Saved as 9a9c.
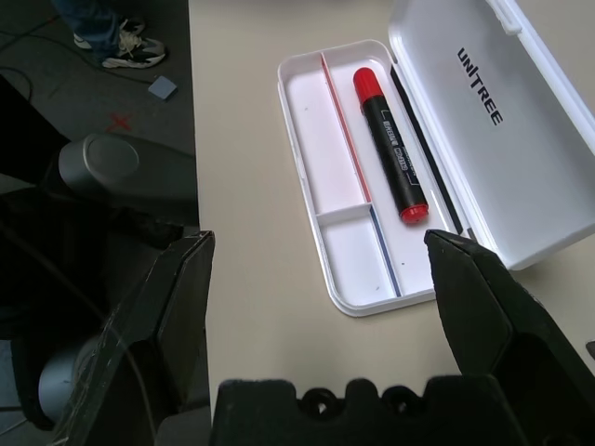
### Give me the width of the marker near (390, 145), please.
1.7 centimeters

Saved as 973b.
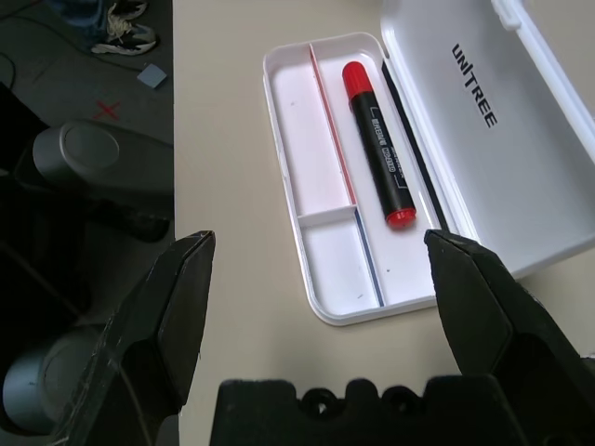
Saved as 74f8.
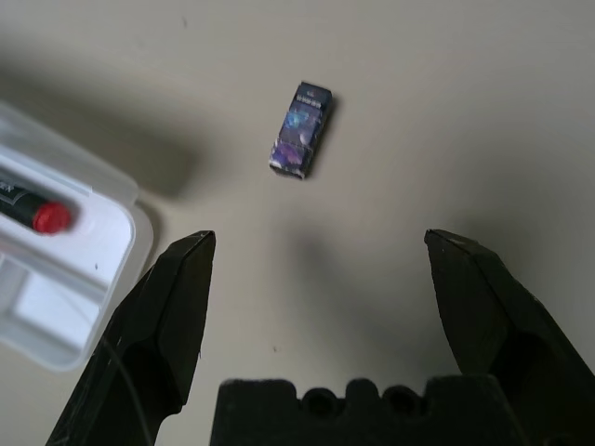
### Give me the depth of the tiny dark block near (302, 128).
16.3 centimeters

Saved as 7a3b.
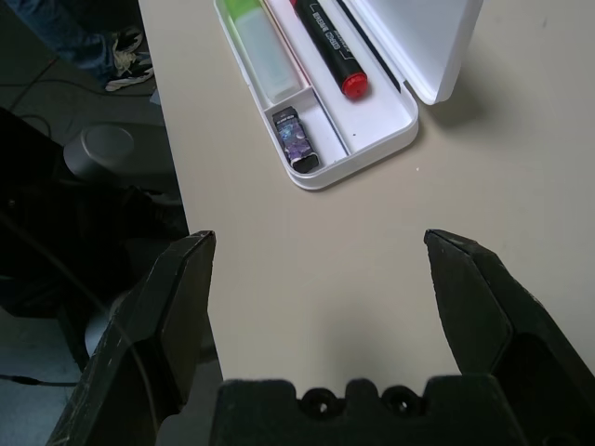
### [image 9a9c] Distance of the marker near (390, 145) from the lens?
24.1 centimeters

